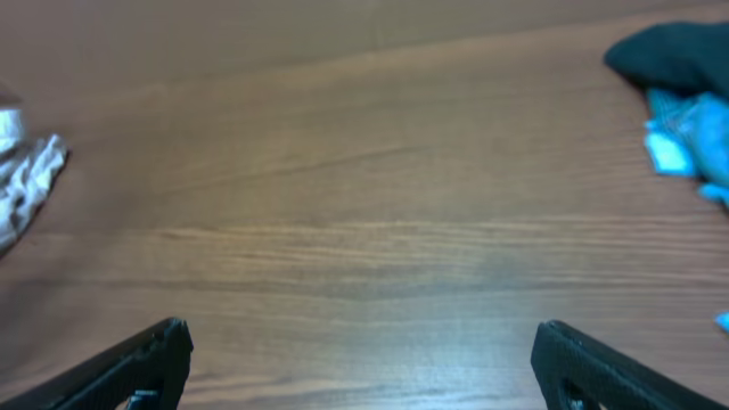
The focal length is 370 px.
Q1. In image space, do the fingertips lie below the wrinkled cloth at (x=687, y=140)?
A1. Yes.

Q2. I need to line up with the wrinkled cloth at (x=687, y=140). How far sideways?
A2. Right by 318 millimeters.

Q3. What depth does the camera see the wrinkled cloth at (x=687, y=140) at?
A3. Around 359 millimeters.

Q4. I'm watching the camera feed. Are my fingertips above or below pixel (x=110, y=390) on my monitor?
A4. Above.

